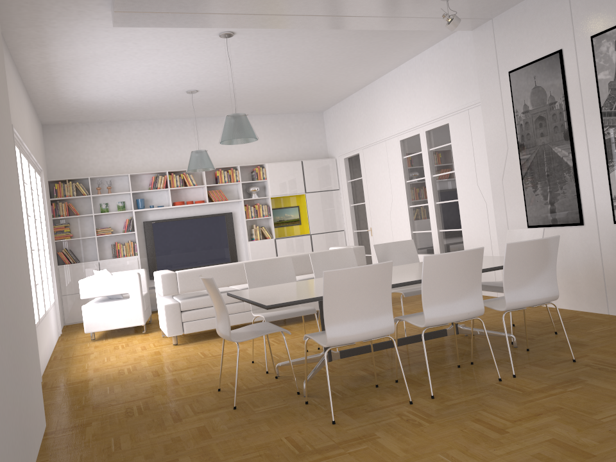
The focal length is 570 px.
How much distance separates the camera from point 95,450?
11.5 feet

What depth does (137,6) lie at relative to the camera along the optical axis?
16.5 feet

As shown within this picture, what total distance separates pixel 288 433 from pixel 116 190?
7.90 m

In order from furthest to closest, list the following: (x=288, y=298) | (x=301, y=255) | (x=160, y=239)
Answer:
(x=160, y=239), (x=301, y=255), (x=288, y=298)

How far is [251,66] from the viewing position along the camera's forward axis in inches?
311

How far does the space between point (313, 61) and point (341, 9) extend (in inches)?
93.0

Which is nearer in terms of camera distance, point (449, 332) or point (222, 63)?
point (449, 332)

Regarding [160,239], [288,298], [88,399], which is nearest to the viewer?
[288,298]

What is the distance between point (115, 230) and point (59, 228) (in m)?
0.92

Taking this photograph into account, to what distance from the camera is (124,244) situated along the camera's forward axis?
10.3 meters

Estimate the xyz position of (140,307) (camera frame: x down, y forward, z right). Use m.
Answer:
(1.02, 7.70, -2.26)

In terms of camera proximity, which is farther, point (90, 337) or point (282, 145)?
point (282, 145)

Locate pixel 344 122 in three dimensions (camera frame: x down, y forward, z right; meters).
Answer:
(-2.10, 10.94, 0.70)

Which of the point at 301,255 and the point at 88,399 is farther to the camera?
the point at 301,255

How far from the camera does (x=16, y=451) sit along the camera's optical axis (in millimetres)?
2830

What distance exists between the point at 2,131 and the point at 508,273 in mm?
3475

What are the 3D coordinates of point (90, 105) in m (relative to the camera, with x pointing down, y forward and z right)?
(-2.00, 9.02, -3.46)

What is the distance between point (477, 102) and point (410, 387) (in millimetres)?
4401

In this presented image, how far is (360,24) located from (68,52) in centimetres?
336

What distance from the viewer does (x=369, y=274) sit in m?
3.51

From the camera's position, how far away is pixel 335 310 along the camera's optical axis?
3.51 meters

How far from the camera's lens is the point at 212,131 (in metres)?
11.0

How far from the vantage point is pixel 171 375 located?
17.0 feet
